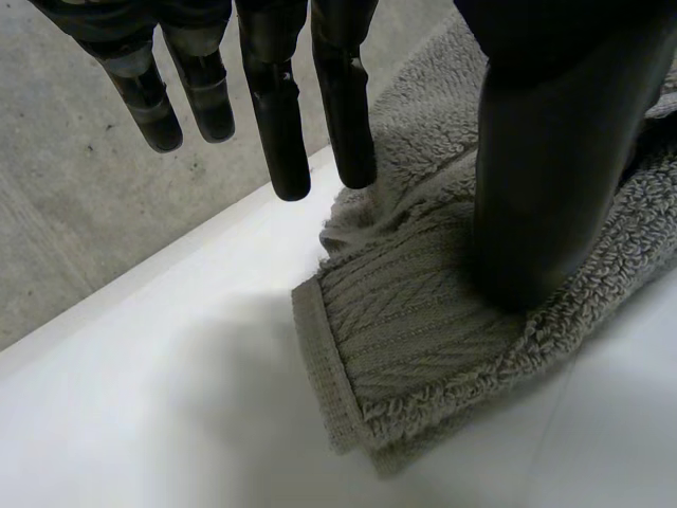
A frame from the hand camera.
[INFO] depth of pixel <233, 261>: 45.2 centimeters
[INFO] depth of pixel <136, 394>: 29.6 centimeters
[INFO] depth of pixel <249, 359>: 28.9 centimeters
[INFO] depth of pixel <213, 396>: 26.7 centimeters
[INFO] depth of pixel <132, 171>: 54.6 centimeters
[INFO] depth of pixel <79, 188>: 50.5 centimeters
